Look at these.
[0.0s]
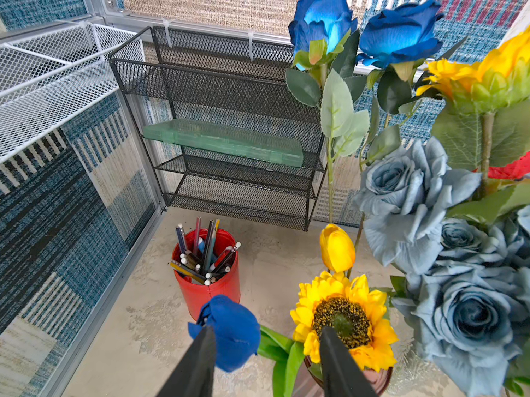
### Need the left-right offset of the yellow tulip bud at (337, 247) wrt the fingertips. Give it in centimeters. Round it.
The lateral offset of the yellow tulip bud at (337, 247) from the gripper fingertips is 6 centimetres right.

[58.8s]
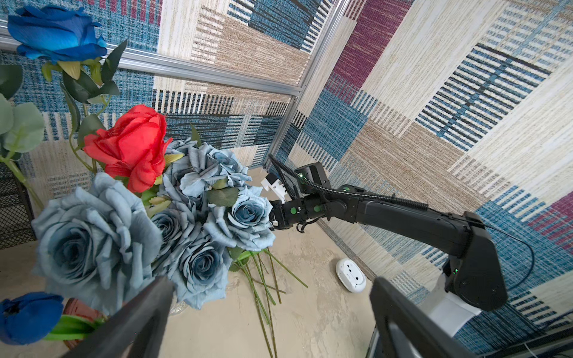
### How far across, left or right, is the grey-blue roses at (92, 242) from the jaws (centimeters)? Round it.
Centering the tool tip on the grey-blue roses at (92, 242) calls for a sideways translation of 13 centimetres left.

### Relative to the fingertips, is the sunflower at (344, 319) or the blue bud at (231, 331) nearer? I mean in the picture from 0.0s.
Between the sunflower at (344, 319) and the blue bud at (231, 331), the end effector is closest to the blue bud.

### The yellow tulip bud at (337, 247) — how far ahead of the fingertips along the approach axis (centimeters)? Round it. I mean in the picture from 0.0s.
Counting only the direction the gripper points, the yellow tulip bud at (337, 247) is ahead of the jaw tips by 12 centimetres.

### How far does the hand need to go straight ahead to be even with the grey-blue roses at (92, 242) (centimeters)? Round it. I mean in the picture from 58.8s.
Along the tool axis, the grey-blue roses at (92, 242) sits beyond the tool tip by 4 centimetres.

